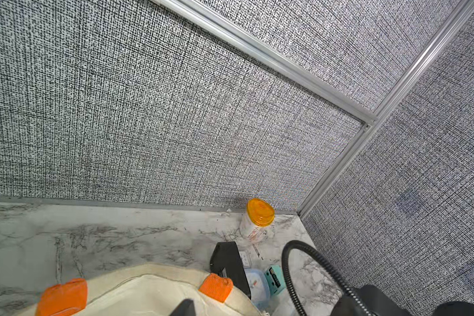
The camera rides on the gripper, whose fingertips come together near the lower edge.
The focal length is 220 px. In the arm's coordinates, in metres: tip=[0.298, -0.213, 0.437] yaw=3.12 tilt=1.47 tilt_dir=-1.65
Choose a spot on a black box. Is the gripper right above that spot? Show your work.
Black box: at (228, 266)
Spot straight below the gripper: below the picture
Gap right in the picture ≈ 0.090 m
Gap up in the picture ≈ 0.264 m
Picture right, in the arm's axes = (cos(yaw), sin(yaw)) = (cos(3.12), sin(3.12)) = (-1.000, 0.022)
Picture up, in the arm's axes = (-sin(yaw), cos(yaw)) = (-0.022, -1.000)
Move = gap right × picture right + gap up × picture up = 0.090 × (-1.000, 0.022) + 0.264 × (-0.022, -1.000) = (-0.096, -0.262) m
New position = tip + move = (0.298, -0.213) + (-0.096, -0.262) = (0.202, -0.475) m
Distance to move = √((-0.096)² + (-0.262)²) = 0.279 m
Lined up (within 0.02 m)? 0.279 ≥ 0.02, so no
